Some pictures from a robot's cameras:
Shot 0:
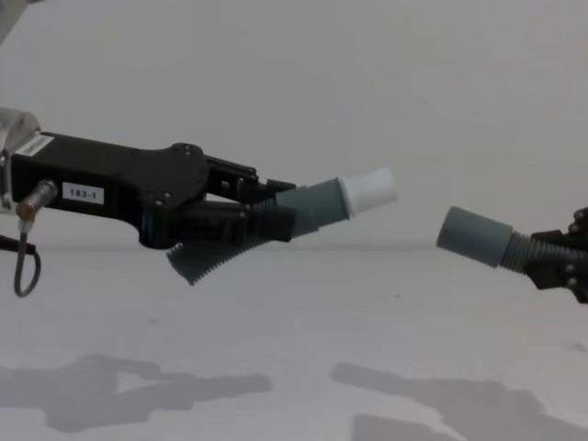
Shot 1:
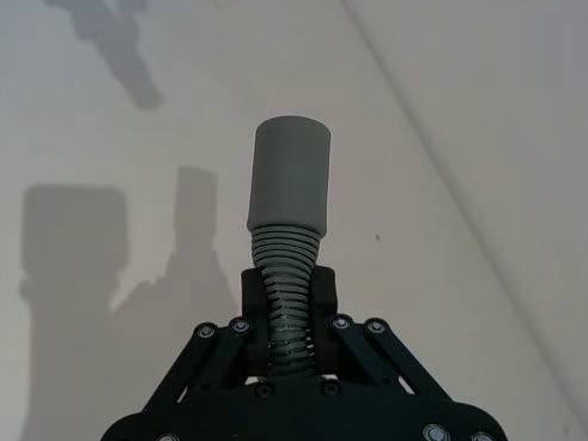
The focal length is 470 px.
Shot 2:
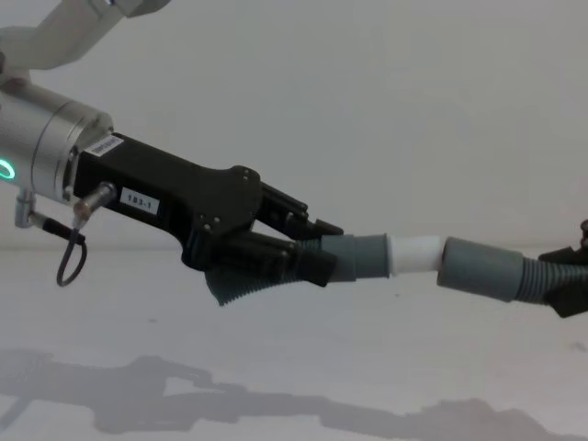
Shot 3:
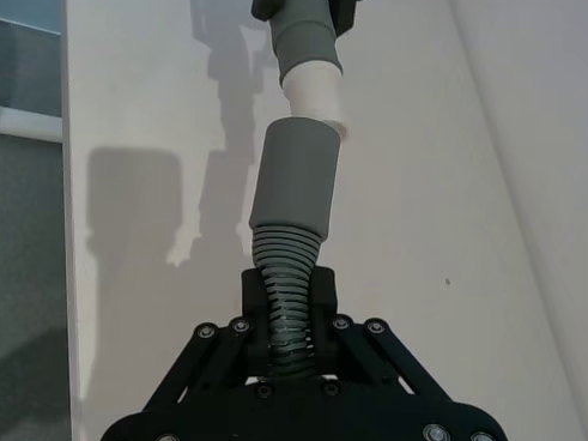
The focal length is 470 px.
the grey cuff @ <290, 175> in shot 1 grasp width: 3 centimetres
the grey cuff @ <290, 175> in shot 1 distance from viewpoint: 17 centimetres
